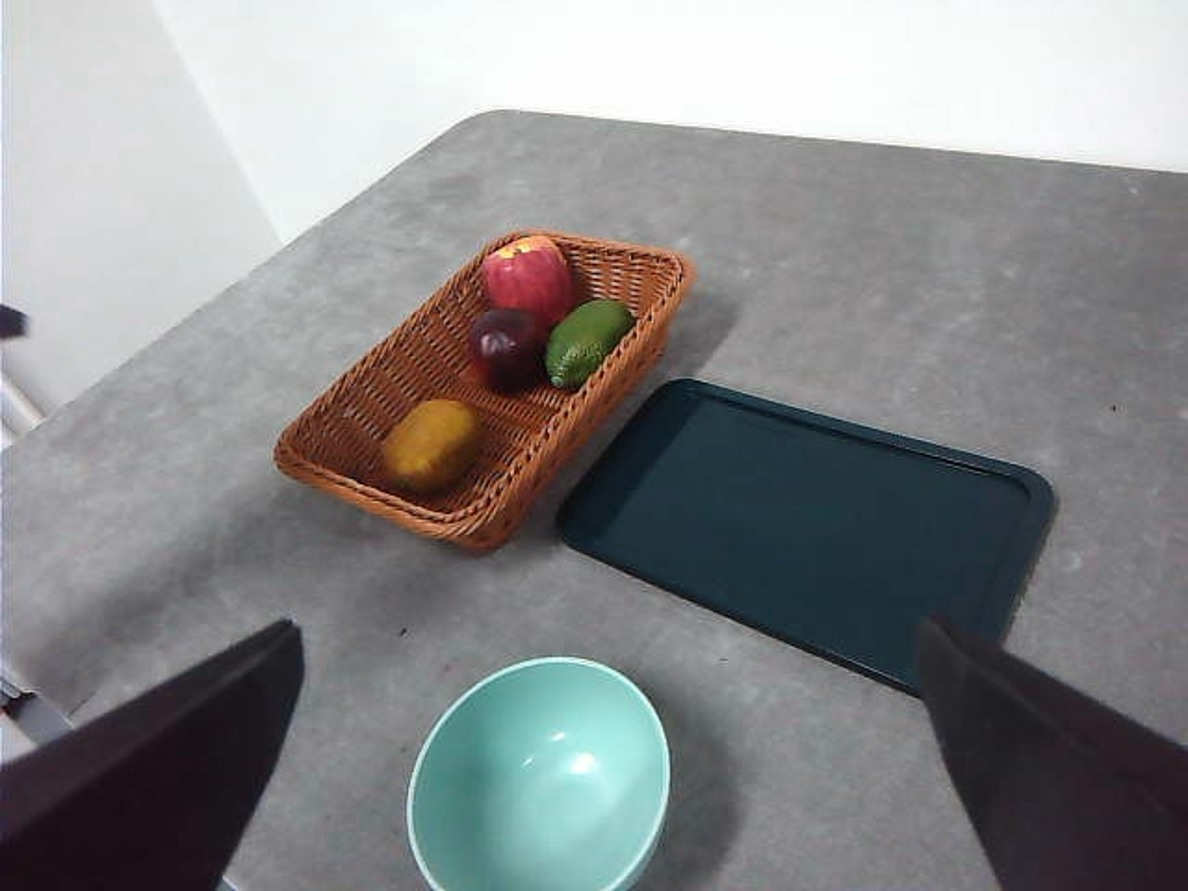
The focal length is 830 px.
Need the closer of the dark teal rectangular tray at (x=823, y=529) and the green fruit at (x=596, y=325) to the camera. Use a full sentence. Measured from the camera, the closer of the dark teal rectangular tray at (x=823, y=529) and the green fruit at (x=596, y=325) is the dark teal rectangular tray.
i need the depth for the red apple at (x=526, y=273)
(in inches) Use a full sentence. The range from the camera to the red apple at (x=526, y=273) is 25.2 in.
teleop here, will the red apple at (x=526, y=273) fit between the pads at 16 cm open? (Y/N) Y
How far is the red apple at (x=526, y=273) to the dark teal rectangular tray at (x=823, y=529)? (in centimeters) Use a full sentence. A straight line from the red apple at (x=526, y=273) to the dark teal rectangular tray at (x=823, y=529) would be 29.8 cm long.
